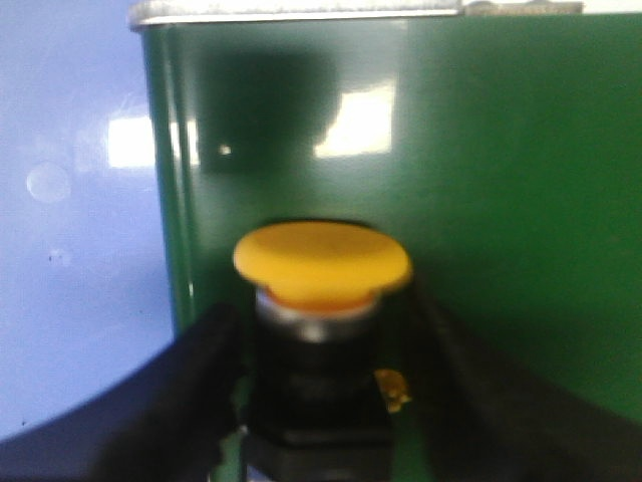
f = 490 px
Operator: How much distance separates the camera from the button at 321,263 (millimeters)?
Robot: About 100 mm from the camera.
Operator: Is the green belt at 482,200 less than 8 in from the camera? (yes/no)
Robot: Yes
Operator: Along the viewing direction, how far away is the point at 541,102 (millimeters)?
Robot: I'd say 117 mm.
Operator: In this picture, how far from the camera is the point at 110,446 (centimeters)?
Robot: Roughly 5.5 cm from the viewpoint.
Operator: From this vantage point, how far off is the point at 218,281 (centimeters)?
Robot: I'd estimate 12.2 cm.
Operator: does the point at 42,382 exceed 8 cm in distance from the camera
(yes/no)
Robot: Yes
